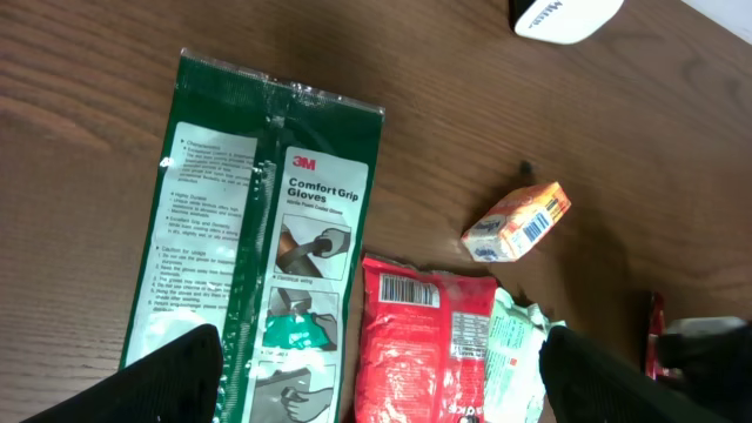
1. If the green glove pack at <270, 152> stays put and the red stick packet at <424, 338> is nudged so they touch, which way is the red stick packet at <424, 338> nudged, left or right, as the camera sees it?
left
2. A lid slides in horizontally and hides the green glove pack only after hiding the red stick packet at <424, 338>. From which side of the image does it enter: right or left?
right
